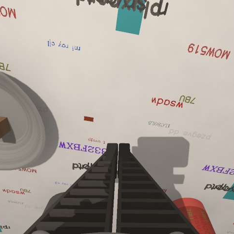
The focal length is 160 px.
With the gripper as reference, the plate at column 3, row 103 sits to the left.
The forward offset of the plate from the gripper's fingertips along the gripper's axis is 9 cm.
